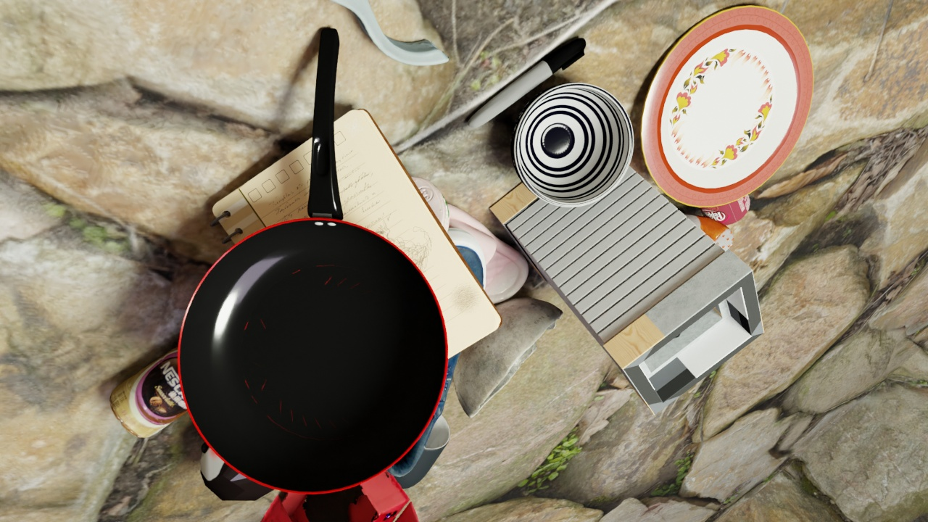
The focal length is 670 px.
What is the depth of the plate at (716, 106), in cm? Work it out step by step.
Endpoints: (730, 7), (729, 203)
Actual size ≈ 22.7 cm
Size in pixels = √((730 - 729)² + (203 - 7)²) = 196 px
Distance from the camera = focal length · actual size / size in pixels = 670 · 22.7 / 196 = 77.6 cm
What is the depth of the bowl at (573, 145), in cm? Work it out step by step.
Endpoints: (573, 83), (573, 207)
Actual size ≈ 12.6 cm
Size in pixels = 207 - 83 = 124 px
Distance from the camera = focal length · actual size / size in pixels = 670 · 12.6 / 124 = 68.1 cm
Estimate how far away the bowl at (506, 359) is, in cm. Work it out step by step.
Endpoints: (552, 303), (463, 410)
Actual size ≈ 17.6 cm
Size in pixels = √((552 - 463)² + (410 - 303)²) = 139 px
Distance from the camera = focal length · actual size / size in pixels = 670 · 17.6 / 139 = 84.8 cm
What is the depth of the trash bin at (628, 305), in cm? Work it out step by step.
Endpoints: (520, 182), (689, 389)
Actual size ≈ 28.8 cm
Size in pixels = √((689 - 520)² + (389 - 182)²) = 267 px
Distance from the camera = focal length · actual size / size in pixels = 670 · 28.8 / 267 = 72.3 cm
